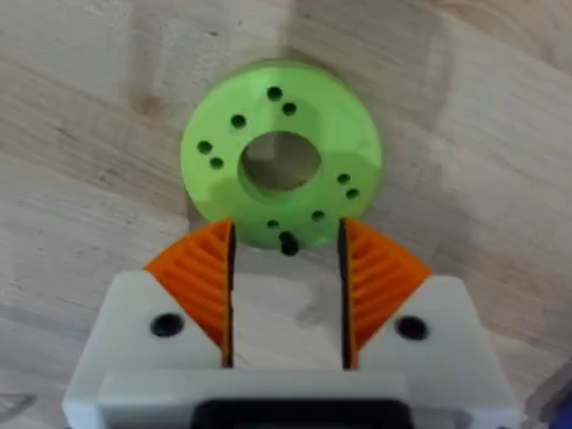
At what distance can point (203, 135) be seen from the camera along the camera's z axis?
18.3 cm

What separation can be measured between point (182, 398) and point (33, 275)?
0.175 meters

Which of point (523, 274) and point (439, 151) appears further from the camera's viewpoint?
point (523, 274)

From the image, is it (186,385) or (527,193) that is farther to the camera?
(527,193)

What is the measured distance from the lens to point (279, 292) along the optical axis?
25.1 centimetres

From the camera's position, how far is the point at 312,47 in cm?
18.3

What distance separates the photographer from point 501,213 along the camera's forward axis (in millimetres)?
223

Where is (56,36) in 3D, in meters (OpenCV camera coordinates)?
(-0.097, -0.076, 0.182)

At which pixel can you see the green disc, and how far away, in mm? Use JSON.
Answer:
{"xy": [280, 155], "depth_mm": 207}

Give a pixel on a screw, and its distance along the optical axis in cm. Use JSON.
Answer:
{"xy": [288, 243], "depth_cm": 20.9}

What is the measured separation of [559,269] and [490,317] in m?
0.046

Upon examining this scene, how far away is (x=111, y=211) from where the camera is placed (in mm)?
225

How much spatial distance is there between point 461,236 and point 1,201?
24.0 centimetres

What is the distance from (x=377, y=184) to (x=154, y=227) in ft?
0.383

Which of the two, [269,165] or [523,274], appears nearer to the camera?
[269,165]

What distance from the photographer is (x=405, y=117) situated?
198 mm

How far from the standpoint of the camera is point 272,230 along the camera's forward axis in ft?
0.697

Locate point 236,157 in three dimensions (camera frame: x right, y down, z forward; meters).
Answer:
(-0.021, -0.024, 0.187)

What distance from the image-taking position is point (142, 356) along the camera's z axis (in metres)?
0.131
